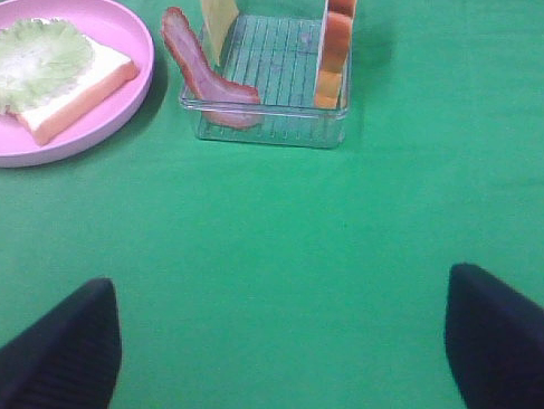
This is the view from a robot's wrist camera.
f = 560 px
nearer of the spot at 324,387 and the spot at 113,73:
the spot at 324,387
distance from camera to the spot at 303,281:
38.4 cm
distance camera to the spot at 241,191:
42.8 cm
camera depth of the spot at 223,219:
41.4 cm
